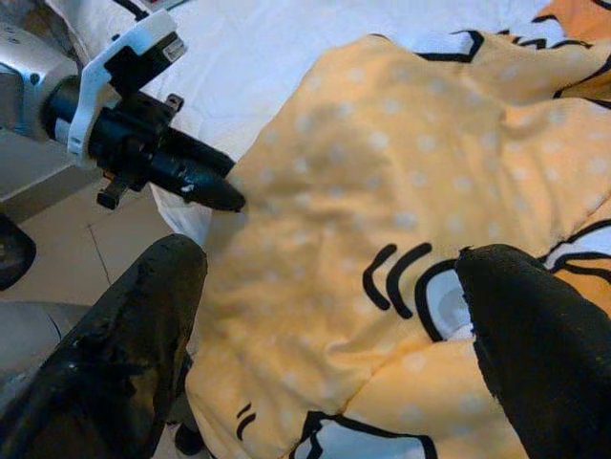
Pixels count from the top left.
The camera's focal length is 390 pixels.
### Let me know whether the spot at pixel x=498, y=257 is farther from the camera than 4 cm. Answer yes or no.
yes

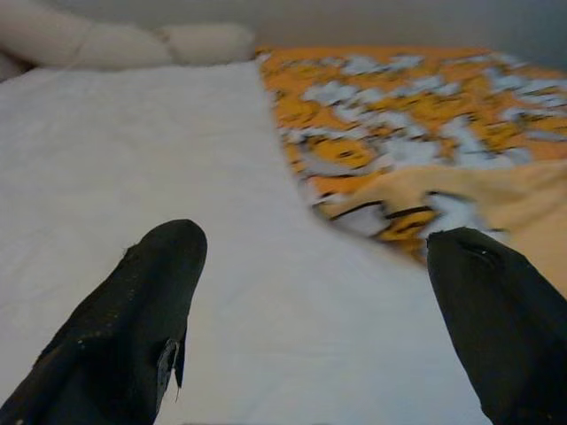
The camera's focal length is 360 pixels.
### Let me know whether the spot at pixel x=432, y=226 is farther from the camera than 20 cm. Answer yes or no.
yes

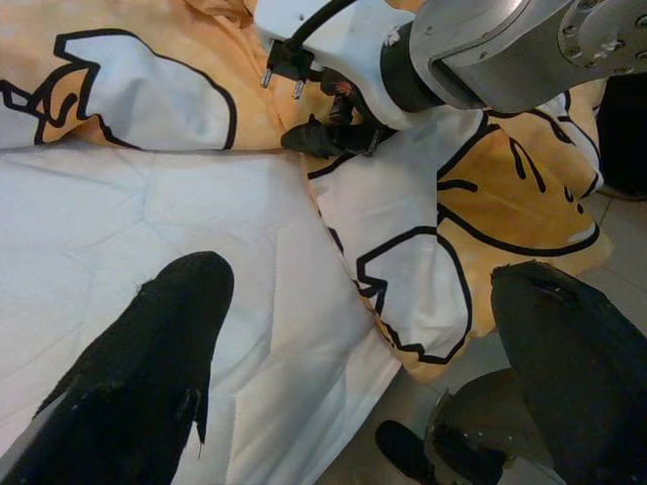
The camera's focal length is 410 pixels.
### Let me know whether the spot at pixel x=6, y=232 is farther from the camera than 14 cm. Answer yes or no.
yes

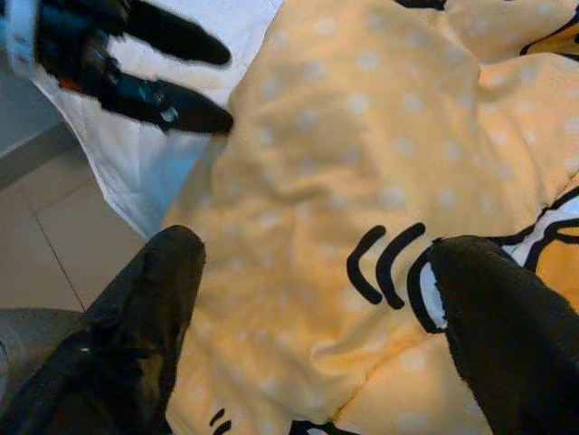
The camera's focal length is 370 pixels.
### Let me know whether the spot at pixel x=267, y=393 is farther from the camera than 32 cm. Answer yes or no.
no

